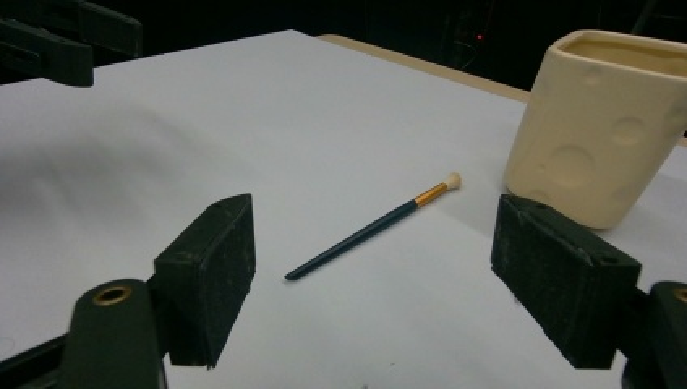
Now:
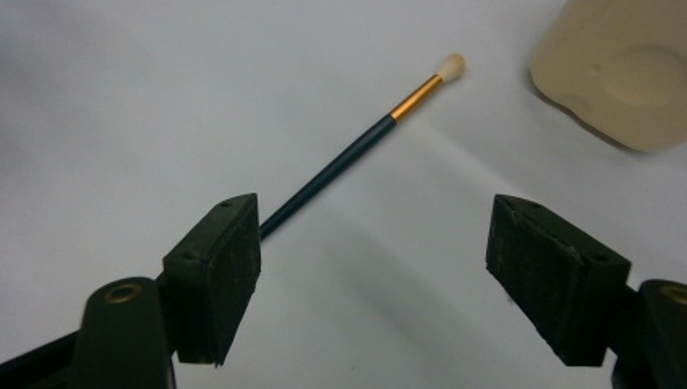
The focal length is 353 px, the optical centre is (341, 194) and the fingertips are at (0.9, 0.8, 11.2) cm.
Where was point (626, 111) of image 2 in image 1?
[571, 193]
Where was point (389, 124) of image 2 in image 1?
[413, 205]
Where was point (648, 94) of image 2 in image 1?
[578, 177]
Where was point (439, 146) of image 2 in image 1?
[449, 222]
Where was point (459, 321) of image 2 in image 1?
[475, 329]
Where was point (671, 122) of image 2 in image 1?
[599, 195]
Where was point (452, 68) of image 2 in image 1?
[454, 180]
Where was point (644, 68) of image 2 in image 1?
[568, 160]
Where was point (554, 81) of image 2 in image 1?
[521, 183]
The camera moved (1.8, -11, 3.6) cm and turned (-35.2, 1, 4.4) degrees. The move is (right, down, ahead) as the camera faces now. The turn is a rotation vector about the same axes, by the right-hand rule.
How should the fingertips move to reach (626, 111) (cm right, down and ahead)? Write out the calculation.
Match in image 1: (571, 193)
Lens distortion: small
Corrected for the turn = (571, 193) rotated by (35.2, -1, -4.4) degrees = (607, -79)
Shift in y = -79 - 111 = -190 px
Pixels from centre = -79 - 194 = -273 px
Depth = (focal length · move down - pixels from centre · move ahead) / shift = (353 · (-11) - (-273) · 3.6) / (-190) = (-3883 - (-982.8)) / (-190) = -2900.2 / (-190) = 15.3 cm
Right of the camera ≈ 12.5 cm
Down from the camera ≈ -3.7 cm
From the fingertips = (right, down, depth) - fingertips = (12.5, -3.7, 15.3) - (0.9, 0.8, 11.2) = (11.6, -4.5, 4.1) cm
Is that point where the fingertips would close? no
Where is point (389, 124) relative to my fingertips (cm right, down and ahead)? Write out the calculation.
Match in image 1: (413, 205)
Lens distortion: small
Corrected for the turn = (413, 205) rotated by (35.2, -1, -4.4) degrees = (411, -45)
Shift in y = -45 - 124 = -169 px
Pixels from centre = -45 - 194 = -239 px
Depth = (focal length · move down - pixels from centre · move ahead) / shift = (353 · (-11) - (-239) · 3.6) / (-169) = (-3883 - (-860.4)) / (-169) = -3022.6 / (-169) = 17.9 cm
Right of the camera = (x - centre x) · depth / focal length = (389 - 341) · 17.9 / 353 = 2.4 cm
Down from the camera = (y - centre y) · depth / focal length = (124 - 194) · 17.9 / 353 = -3.5 cm
From the fingertips = (right, down, depth) - fingertips = (2.4, -3.5, 17.9) - (0.9, 0.8, 11.2) = (1.5, -4.3, 6.7) cm
Is that point where the fingertips would close? no
